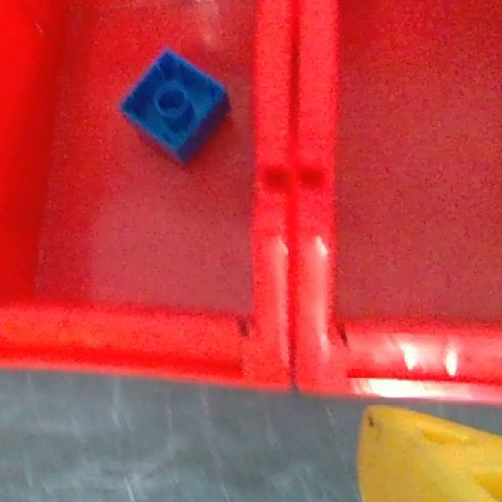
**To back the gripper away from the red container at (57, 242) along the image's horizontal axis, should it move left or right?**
right

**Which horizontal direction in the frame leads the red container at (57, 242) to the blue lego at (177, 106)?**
right

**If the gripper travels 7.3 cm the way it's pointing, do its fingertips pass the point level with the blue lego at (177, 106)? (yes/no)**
no

